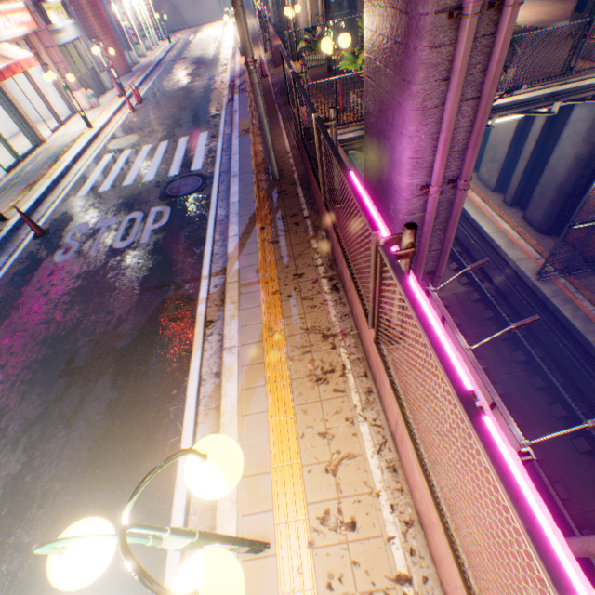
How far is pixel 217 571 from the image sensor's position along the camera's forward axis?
44.6 inches

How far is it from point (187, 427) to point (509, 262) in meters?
14.0

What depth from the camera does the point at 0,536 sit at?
3.44m

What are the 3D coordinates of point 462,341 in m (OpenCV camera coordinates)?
(2.35, 0.63, 4.24)

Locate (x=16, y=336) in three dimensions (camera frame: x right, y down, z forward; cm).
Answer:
(-531, 73, 562)

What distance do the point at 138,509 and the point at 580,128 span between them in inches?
628

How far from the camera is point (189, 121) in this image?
1261 cm

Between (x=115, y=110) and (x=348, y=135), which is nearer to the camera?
(x=348, y=135)

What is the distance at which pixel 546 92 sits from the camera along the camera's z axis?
27.7 ft

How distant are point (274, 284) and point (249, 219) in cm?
218

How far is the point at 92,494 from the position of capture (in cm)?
358

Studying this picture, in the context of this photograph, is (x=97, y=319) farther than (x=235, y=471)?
Yes

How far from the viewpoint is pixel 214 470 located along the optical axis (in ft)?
4.44

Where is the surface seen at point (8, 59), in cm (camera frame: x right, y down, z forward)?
(-1055, -868, 1088)

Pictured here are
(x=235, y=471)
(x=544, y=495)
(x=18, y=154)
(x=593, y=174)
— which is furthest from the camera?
(x=18, y=154)

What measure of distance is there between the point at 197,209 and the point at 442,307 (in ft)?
20.2

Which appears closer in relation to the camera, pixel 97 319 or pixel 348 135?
pixel 97 319

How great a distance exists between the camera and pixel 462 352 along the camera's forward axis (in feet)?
14.2

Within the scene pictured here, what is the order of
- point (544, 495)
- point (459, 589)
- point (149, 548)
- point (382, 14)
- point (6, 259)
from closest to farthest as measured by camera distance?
1. point (459, 589)
2. point (149, 548)
3. point (382, 14)
4. point (6, 259)
5. point (544, 495)

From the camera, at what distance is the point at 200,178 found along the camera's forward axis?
8.77 m

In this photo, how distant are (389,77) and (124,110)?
630 inches

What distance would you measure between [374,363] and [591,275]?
13.1m

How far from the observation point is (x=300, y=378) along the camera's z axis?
389 cm
